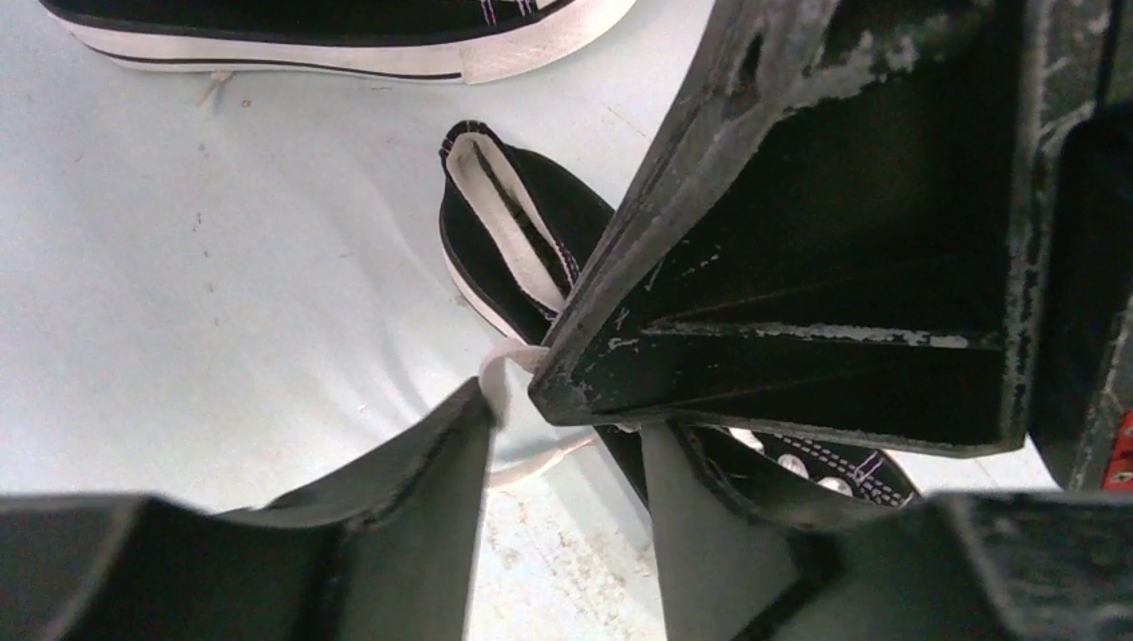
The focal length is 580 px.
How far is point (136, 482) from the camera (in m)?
0.221
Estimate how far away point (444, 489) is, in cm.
9.5
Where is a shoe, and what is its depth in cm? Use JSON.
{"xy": [473, 40], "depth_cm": 23.8}
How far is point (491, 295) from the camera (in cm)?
21.1
